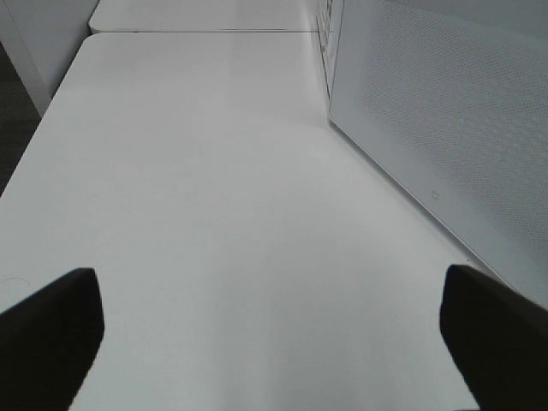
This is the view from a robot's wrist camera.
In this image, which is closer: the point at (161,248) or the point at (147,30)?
point at (161,248)
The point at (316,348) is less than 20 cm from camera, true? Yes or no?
no
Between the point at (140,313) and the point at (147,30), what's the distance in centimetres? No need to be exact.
50
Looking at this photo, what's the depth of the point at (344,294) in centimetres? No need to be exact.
38
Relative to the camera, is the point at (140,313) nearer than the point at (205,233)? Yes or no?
yes
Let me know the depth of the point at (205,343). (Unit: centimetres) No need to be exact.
35
